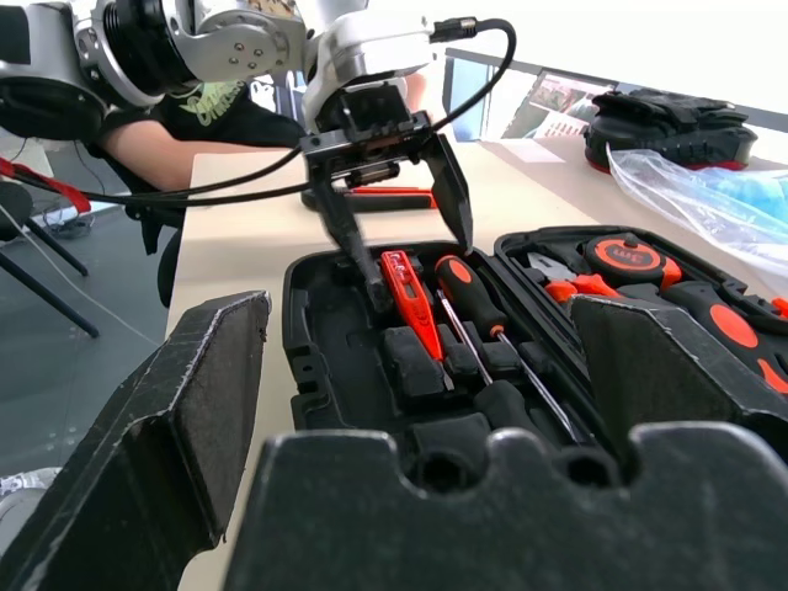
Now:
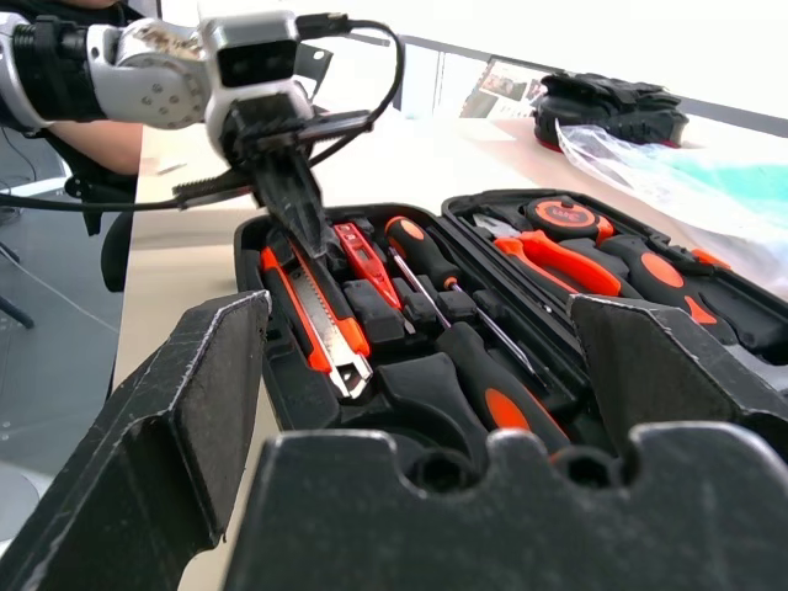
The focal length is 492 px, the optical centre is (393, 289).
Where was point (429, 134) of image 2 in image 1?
[475, 158]
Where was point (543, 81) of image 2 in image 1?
[595, 100]
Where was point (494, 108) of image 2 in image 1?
[543, 124]
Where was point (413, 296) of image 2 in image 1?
[455, 346]
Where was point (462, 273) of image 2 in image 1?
[509, 322]
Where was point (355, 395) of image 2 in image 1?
hidden
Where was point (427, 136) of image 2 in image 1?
[474, 160]
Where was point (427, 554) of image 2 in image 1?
on the gripper
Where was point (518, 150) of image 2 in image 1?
[569, 174]
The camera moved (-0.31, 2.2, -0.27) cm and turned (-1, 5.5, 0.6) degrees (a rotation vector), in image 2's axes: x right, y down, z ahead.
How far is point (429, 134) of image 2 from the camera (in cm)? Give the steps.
In image 1: (475, 158)
Lens distortion: small
With the camera's turn undone = (475, 158) rotated by (1, -5.5, -0.6) degrees = (426, 150)
Parallax in y = 150 - 134 = 16 px
Pixels from centre = 150 - 289 = -139 px
Depth = (focal length * move down - pixels from centre * move ahead) / parallax = (492 * 2.2 - (-139) * (-0.27)) / 16 = (1082.4 - 37.53) / 16 = 1044.87 / 16 = 65.3 cm
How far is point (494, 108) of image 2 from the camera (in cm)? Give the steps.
In image 1: (543, 124)
Lens distortion: small
With the camera's turn undone = (543, 124) rotated by (1, -5.5, -0.6) degrees = (492, 117)
Parallax in y = 117 - 108 = 9 px, too small to triangulate
Estimated depth ≈ 109.1 cm
